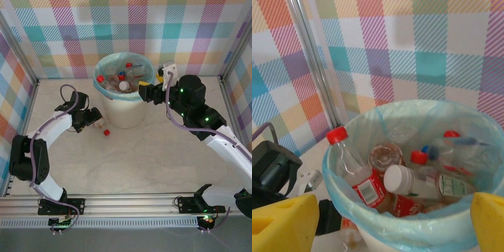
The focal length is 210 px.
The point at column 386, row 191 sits 0.324 m from the camera.
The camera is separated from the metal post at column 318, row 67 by 0.816 m.
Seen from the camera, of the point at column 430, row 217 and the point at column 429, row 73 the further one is the point at column 429, row 73.
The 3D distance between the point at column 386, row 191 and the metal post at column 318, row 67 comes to 0.641 m.
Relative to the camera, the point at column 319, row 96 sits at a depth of 0.887 m.
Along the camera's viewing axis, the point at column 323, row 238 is 0.520 m out.
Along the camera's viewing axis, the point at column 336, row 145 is 0.326 m out.
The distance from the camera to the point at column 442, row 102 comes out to 0.387 m.
